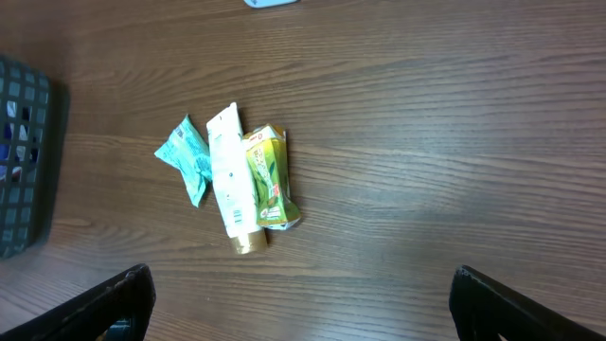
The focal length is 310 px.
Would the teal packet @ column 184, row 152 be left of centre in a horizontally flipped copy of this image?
no
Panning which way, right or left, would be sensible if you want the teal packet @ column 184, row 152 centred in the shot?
left
